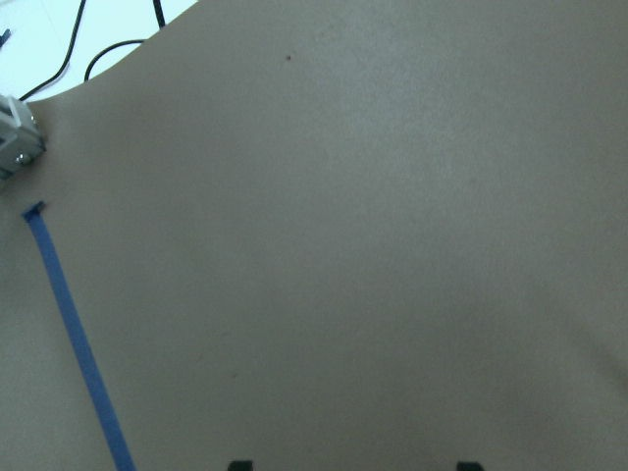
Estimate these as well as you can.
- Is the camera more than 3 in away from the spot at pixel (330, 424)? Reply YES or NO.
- YES
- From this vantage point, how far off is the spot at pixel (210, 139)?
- The depth is 26.5 cm.
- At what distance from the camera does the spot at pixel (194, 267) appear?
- Estimated at 24.7 cm.
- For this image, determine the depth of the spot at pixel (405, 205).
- Depth: 22.3 cm.
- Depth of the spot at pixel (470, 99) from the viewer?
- That's 22.9 cm.
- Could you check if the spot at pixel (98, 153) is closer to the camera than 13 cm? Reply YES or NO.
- NO
